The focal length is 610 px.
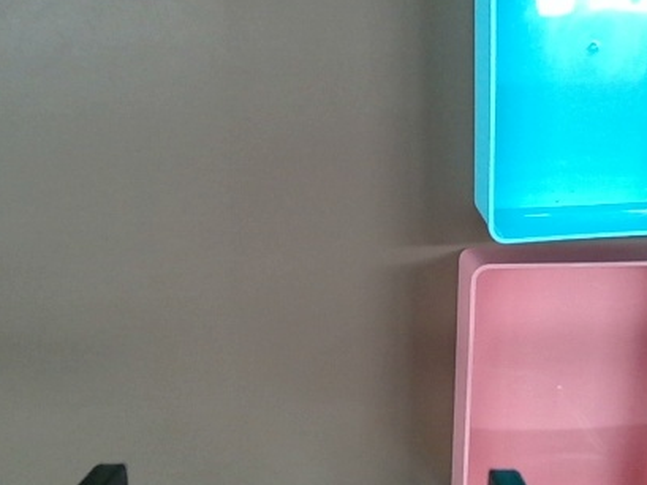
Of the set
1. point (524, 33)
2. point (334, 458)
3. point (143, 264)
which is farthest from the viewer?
point (334, 458)

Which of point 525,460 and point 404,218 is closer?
point 404,218

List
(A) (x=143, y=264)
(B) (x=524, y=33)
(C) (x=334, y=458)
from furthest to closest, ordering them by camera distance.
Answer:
1. (C) (x=334, y=458)
2. (A) (x=143, y=264)
3. (B) (x=524, y=33)

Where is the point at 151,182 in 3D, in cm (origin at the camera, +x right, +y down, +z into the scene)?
(-16.6, -5.8, 60.3)

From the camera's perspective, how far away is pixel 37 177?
0.604m

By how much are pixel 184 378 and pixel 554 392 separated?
1.296 ft

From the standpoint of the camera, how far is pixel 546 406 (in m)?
0.645

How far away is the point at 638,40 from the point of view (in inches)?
22.25

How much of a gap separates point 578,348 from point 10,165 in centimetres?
60.0

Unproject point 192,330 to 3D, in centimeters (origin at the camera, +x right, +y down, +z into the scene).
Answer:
(-13.5, 9.2, 63.6)

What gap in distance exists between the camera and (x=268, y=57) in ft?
1.885

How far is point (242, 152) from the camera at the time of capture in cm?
59.5

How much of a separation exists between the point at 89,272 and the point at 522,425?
483 millimetres

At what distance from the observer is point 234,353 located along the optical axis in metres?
0.641

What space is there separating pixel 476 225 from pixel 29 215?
0.441 m

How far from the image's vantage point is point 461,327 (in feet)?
1.958

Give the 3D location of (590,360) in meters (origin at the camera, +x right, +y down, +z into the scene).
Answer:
(0.284, 0.126, 0.633)

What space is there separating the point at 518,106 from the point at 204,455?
0.490 metres

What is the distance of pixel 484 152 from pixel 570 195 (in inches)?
5.34

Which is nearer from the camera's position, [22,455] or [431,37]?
[431,37]

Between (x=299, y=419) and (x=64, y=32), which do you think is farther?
(x=299, y=419)

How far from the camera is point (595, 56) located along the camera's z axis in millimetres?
569

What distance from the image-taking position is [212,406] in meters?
0.655
